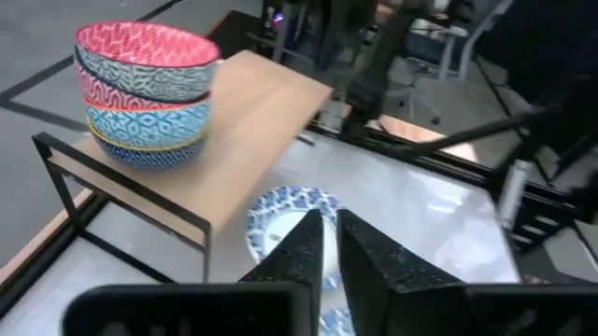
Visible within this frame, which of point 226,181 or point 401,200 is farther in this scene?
point 401,200

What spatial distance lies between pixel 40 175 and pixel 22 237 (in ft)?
1.07

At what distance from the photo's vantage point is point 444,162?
2.494ft

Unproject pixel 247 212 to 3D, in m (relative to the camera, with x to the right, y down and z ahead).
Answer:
(-0.094, 0.071, 0.522)

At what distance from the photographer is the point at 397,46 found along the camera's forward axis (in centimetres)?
58.5

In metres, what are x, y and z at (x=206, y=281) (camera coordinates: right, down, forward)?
(-0.111, 0.129, 0.353)

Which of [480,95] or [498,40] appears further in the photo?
[498,40]

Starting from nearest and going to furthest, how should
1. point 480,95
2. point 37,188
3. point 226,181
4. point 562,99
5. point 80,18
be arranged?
point 226,181, point 562,99, point 37,188, point 80,18, point 480,95

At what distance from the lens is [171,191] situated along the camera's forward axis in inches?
13.04

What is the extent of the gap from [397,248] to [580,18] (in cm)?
446.0

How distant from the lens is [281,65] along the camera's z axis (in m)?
0.62

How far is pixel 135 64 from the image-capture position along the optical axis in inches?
9.71

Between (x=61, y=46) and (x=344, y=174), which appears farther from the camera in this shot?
(x=61, y=46)

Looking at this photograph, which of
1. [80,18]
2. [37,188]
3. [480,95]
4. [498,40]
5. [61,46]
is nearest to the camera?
[37,188]

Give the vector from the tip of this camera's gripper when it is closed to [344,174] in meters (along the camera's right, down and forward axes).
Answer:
(0.082, -0.013, 0.549)

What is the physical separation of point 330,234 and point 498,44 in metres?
4.79

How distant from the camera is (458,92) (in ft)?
10.64

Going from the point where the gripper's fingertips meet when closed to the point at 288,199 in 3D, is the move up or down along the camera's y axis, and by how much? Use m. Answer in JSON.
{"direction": "down", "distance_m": 0.029}

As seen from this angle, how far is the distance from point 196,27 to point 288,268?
317.2 cm

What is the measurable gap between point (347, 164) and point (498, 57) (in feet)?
14.85

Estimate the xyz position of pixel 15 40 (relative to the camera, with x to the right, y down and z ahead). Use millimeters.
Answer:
(-1946, -890, 2041)

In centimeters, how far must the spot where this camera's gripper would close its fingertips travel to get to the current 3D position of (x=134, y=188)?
25.6

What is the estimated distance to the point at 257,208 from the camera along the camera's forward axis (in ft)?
1.59

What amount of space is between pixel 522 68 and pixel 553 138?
13.124 ft

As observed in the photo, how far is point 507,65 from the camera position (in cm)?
394.5

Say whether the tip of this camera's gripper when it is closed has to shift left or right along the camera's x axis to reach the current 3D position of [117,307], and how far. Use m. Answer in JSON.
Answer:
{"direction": "left", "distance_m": 0.032}

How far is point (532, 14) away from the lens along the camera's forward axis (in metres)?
3.62
